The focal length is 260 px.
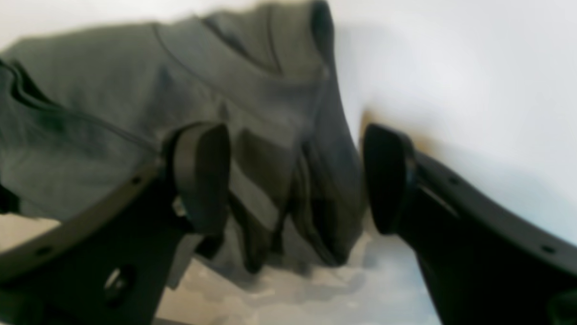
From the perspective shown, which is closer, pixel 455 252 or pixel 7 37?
pixel 455 252

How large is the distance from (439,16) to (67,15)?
8.38 inches

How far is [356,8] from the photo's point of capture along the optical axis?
126 millimetres

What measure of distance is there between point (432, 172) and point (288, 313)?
0.18m

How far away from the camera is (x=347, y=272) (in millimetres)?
179

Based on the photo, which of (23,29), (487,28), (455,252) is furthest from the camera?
(23,29)

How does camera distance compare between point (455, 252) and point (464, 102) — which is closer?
point (455, 252)

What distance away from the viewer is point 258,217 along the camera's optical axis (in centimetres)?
13.7

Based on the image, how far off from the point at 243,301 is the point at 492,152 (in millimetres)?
200

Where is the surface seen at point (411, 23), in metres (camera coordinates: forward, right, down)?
(0.122, 0.058, -0.066)

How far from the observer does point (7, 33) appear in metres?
0.18

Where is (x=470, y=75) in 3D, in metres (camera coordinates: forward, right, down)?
(0.124, 0.087, -0.042)

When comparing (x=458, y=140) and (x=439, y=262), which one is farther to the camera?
(x=458, y=140)

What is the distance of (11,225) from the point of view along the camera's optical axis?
0.25m

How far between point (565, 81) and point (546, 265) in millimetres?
118

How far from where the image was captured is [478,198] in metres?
0.07

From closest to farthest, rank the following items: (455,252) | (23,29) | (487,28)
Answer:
(455,252) < (487,28) < (23,29)

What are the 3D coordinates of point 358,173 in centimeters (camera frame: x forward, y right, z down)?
(12.5, 3.4, 0.5)

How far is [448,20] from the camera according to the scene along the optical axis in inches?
4.68

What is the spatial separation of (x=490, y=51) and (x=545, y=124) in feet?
0.15

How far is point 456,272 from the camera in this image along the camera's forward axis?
0.220 ft

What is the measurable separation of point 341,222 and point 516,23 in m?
0.12

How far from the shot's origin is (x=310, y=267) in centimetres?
18.3
